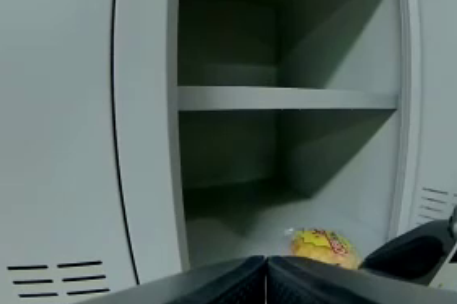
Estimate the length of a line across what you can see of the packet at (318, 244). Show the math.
Actual size ≈ 7.4 cm
Endpoints: (291, 238), (355, 253)
Size in pixels = sqrt((355 - 291)^2 + (253 - 238)^2) = 66 px
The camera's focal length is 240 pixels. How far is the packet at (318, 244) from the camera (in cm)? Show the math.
Depth = focal length * actual size / size in pixels = 240 * 7.4 / 66 = 26.9 cm
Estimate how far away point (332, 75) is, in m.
0.418
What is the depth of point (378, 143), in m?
0.335
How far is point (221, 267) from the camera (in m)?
0.096
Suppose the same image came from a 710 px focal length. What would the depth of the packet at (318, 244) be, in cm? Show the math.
Depth = focal length * actual size / size in pixels = 710 * 7.4 / 66 = 79.6 cm
